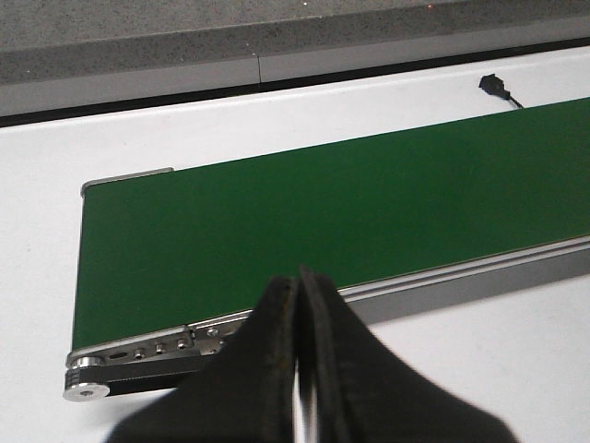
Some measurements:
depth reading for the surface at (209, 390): 0.06 meters.
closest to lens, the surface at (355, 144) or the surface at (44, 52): The surface at (355, 144).
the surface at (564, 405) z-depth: 0.34 meters.
